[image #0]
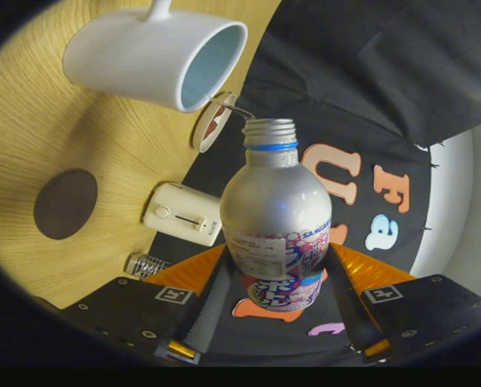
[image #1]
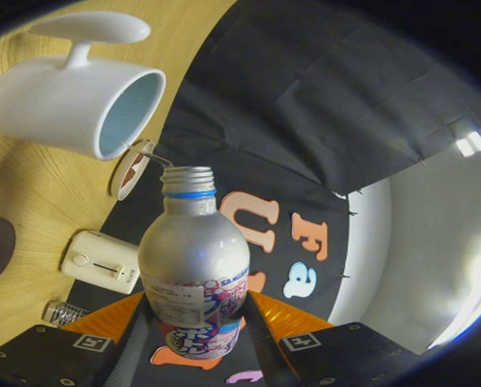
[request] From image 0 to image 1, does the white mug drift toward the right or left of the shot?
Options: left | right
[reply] left
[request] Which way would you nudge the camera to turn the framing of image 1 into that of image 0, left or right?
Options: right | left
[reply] left
